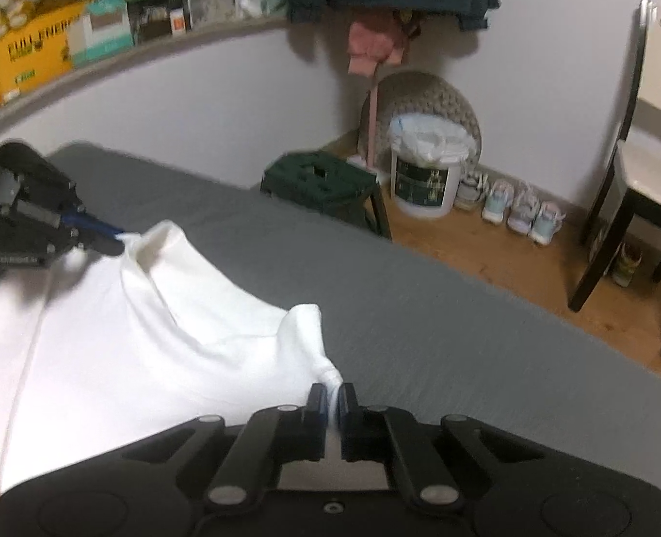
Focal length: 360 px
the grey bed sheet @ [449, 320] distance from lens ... 8 in
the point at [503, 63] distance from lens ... 39 in
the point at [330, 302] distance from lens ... 9 in
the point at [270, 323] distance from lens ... 7 in
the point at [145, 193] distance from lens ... 14 in
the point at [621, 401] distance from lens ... 6 in
